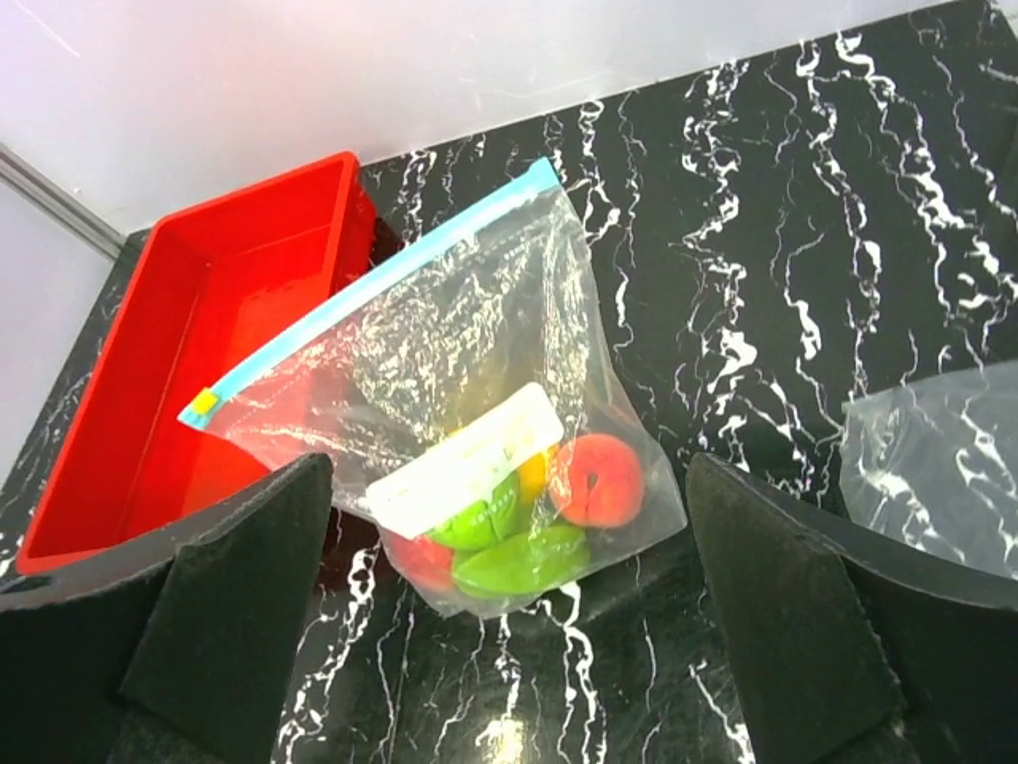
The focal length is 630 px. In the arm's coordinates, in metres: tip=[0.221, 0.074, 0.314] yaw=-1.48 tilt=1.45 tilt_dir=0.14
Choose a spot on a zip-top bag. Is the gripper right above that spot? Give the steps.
Zip-top bag: at (454, 358)
Spot straight below the gripper: (695, 663)
Gap right in the picture ≈ -0.094 m
Gap up in the picture ≈ 0.151 m
Picture right, in the arm's axes = (cos(yaw), sin(yaw)) = (cos(-1.48), sin(-1.48)) = (0.091, -0.996)
Picture up, in the arm's axes = (-sin(yaw), cos(yaw)) = (0.996, 0.091)
Move = gap right × picture right + gap up × picture up = -0.094 × (0.091, -0.996) + 0.151 × (0.996, 0.091) = (0.142, 0.107) m
New position = tip + move = (0.221, 0.074) + (0.142, 0.107) = (0.363, 0.181) m
Length of the move = √(0.142² + 0.107²) = 0.178 m
Lined up (within 0.02 m)? 0.178 ≥ 0.02, so no
